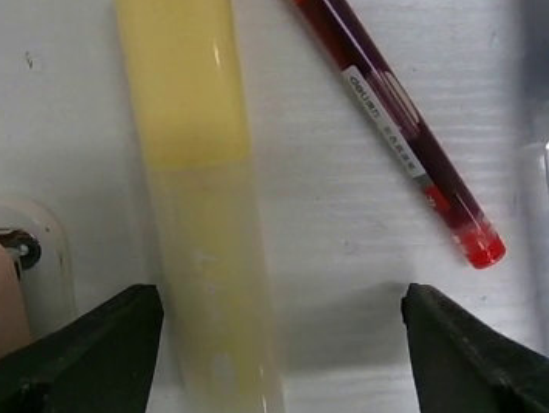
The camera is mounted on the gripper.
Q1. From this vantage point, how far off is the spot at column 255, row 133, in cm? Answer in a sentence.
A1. The camera sees the spot at column 255, row 133 at a depth of 14.3 cm.

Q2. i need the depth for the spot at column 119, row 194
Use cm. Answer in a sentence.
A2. The distance between the lens and the spot at column 119, row 194 is 14.6 cm.

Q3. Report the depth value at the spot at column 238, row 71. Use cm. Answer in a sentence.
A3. The distance between the camera and the spot at column 238, row 71 comes out to 13.8 cm.

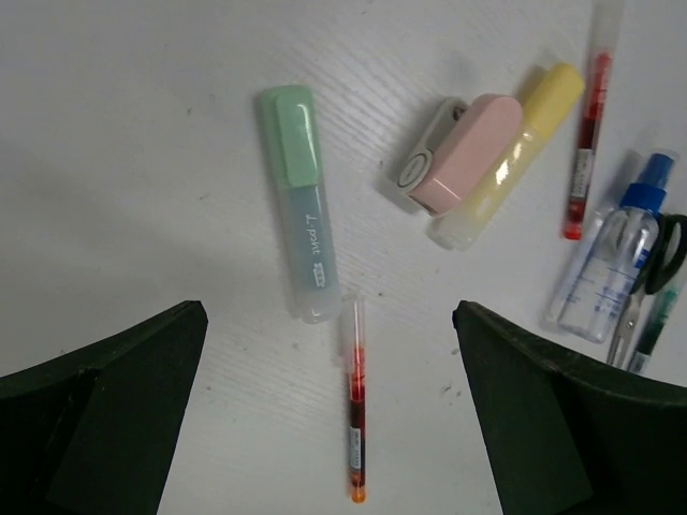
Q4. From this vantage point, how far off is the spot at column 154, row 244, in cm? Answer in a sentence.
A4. The camera sees the spot at column 154, row 244 at a depth of 19.6 cm.

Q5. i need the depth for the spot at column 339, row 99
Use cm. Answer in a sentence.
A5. The distance between the lens and the spot at column 339, row 99 is 20.7 cm.

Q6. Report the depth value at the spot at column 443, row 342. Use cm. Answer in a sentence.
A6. The distance between the camera and the spot at column 443, row 342 comes out to 26.6 cm.

